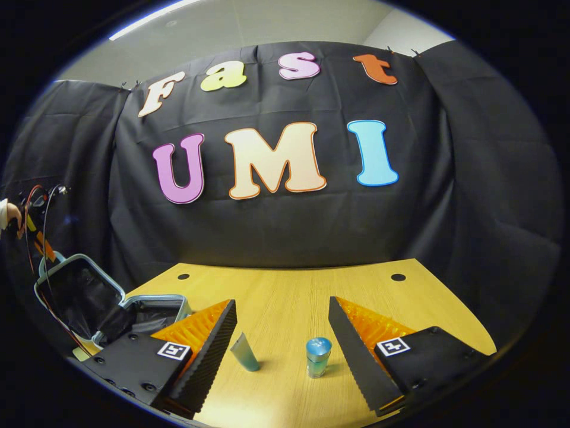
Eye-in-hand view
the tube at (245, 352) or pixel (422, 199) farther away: Pixel (422, 199)
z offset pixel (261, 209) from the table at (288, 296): 147mm
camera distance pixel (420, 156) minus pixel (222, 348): 558mm
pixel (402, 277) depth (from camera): 559mm
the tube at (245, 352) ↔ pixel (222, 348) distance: 223mm
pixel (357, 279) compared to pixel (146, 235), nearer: Pixel (357, 279)
